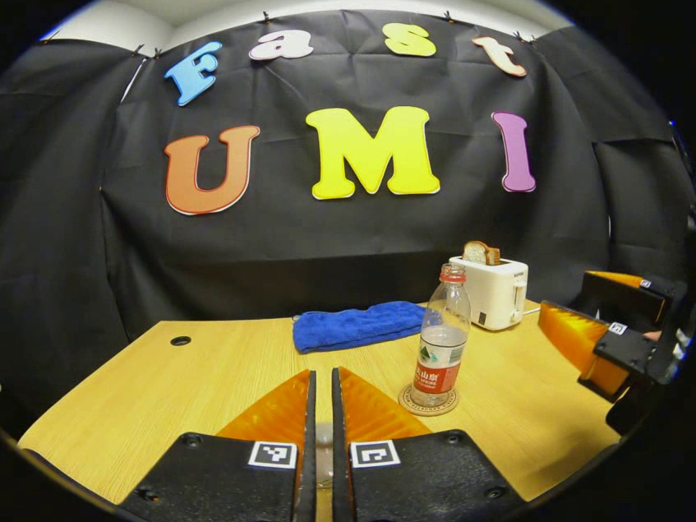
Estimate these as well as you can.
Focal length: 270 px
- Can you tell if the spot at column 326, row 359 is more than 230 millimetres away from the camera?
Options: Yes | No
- Yes
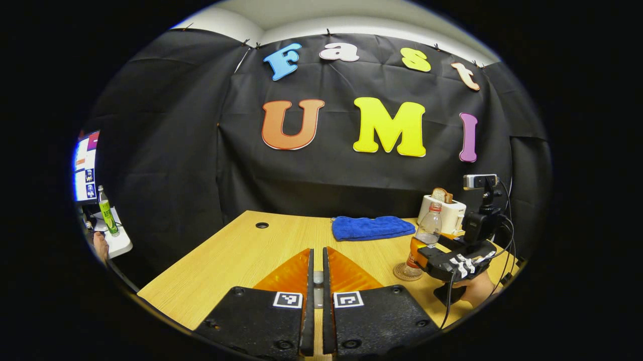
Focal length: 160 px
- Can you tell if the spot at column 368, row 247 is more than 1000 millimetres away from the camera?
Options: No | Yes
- No
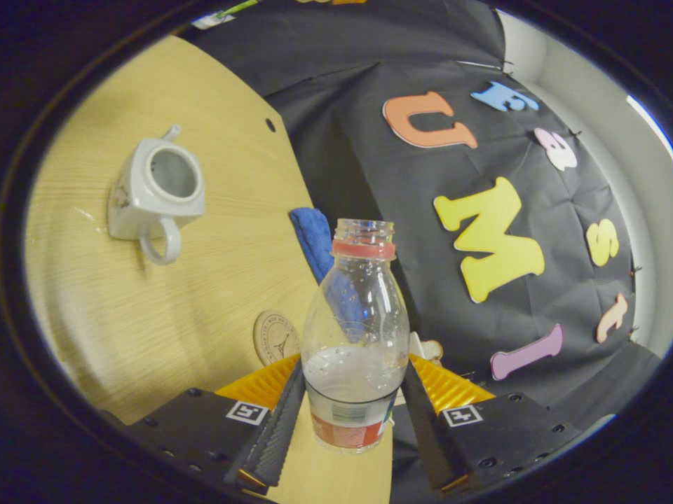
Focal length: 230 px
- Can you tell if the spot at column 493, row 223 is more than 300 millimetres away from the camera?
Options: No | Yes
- Yes
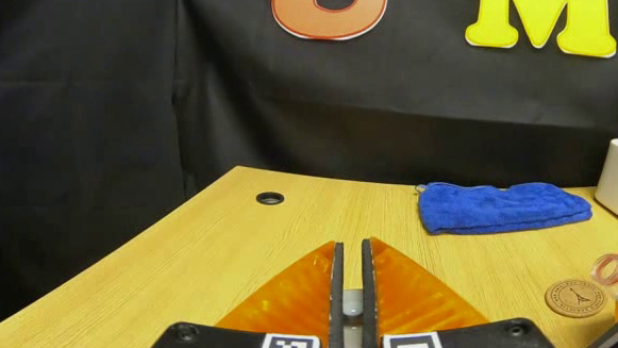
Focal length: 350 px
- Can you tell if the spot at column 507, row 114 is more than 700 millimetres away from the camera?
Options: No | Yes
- No
